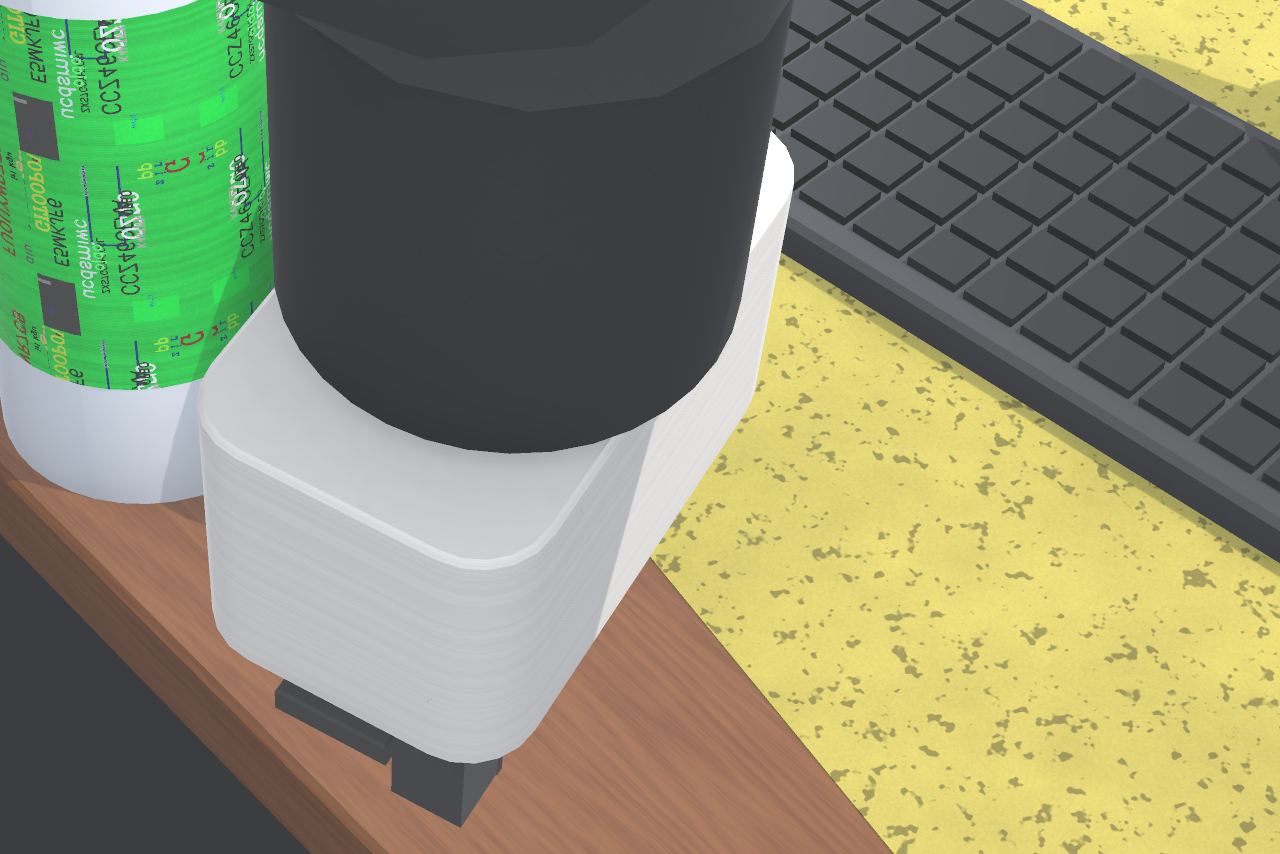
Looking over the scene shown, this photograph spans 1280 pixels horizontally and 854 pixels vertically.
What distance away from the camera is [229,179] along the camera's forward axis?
0.646 meters

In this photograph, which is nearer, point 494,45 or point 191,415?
point 494,45

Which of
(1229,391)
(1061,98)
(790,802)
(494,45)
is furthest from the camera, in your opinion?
(1061,98)

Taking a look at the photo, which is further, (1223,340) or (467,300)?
(1223,340)

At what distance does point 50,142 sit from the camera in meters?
0.624

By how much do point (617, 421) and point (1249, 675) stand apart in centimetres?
32.0

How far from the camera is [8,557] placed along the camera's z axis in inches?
40.33

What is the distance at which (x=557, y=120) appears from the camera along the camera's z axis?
350mm

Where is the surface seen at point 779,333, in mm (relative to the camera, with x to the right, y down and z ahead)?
(38, -25, 760)

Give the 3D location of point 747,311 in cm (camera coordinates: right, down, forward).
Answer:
(1.7, -1.9, 45.5)

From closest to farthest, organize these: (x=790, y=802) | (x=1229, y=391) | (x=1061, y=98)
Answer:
(x=790, y=802) < (x=1229, y=391) < (x=1061, y=98)

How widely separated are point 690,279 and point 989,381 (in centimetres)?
36.7

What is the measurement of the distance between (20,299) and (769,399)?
0.197 metres

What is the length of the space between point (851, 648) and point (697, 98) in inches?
13.46

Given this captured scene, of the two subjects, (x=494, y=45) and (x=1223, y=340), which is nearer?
(x=494, y=45)

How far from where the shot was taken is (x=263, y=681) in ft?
2.189

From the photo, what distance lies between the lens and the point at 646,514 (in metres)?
0.453

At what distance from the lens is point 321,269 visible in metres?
0.392

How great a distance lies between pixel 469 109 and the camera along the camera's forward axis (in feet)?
1.147

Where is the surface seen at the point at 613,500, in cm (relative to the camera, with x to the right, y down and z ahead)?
(-0.4, 1.1, 42.8)

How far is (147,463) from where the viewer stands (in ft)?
2.281

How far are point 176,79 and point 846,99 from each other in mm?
248

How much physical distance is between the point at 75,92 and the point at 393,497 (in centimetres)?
24.0
